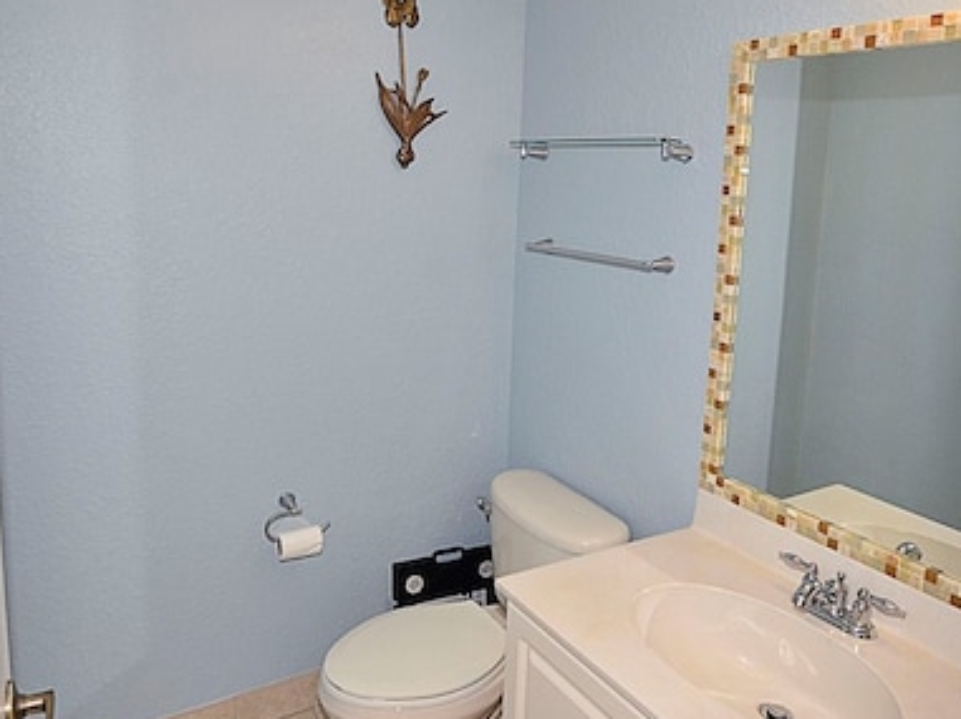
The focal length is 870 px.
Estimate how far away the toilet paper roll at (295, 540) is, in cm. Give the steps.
Edge pixels: (273, 546), (325, 532)
Physical size ~ 14.6 cm
Apparent size = sqrt((325 - 273)**2 + (546 - 532)**2) = 54 px
Depth = focal length * physical size / apparent size = 870 * 14.6 / 54 = 235.2 cm
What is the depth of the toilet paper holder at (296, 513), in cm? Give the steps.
Edge pixels: (263, 525), (331, 525)
Physical size ~ 19.0 cm
Apparent size = 331 - 263 = 68 px
Depth = focal length * physical size / apparent size = 870 * 19.0 / 68 = 243.1 cm
